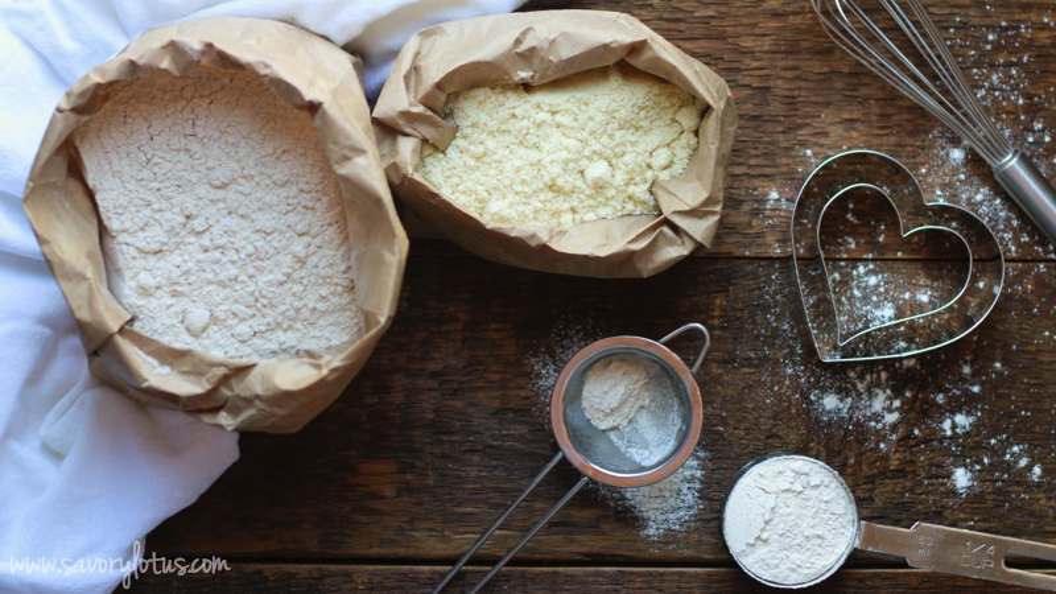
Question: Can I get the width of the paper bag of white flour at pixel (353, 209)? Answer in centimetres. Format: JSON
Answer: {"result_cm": 15.1}

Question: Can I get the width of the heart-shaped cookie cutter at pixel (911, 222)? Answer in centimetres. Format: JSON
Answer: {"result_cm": 8.5}

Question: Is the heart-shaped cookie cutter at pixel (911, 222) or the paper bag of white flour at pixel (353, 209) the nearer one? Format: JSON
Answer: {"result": "paper bag of white flour"}

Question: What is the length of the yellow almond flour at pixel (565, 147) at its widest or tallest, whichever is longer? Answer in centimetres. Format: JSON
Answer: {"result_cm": 11.4}

